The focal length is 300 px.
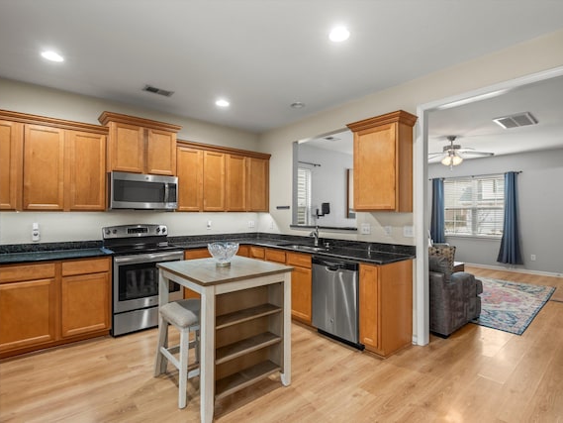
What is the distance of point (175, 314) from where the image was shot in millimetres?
2212

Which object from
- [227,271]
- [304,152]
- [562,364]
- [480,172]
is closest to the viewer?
[227,271]

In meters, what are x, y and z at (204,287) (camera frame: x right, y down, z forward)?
(-0.50, 0.49, 1.95)

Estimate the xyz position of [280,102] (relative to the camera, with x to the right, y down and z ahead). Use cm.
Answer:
(-1, -143, 393)

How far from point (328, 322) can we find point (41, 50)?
3764mm

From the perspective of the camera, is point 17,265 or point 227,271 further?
point 17,265

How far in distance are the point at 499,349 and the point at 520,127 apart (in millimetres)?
3741

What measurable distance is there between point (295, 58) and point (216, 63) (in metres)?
0.77

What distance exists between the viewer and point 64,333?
307 cm

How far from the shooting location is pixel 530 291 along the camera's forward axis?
520 centimetres

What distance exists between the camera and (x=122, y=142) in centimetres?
360

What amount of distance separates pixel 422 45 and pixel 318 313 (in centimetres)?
281

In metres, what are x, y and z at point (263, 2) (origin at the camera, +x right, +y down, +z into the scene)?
(-0.12, -1.42, 2.05)

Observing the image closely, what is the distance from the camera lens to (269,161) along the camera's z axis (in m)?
5.25

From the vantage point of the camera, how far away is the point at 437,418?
6.56 ft

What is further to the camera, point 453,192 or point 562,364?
point 453,192

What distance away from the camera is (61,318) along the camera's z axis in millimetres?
3056

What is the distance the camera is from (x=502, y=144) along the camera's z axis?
238 inches

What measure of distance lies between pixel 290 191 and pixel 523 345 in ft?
11.2

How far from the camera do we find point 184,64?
295 centimetres

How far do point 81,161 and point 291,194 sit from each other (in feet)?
9.25

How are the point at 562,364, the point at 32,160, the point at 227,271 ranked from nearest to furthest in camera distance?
1. the point at 227,271
2. the point at 562,364
3. the point at 32,160

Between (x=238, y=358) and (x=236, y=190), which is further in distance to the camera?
(x=236, y=190)
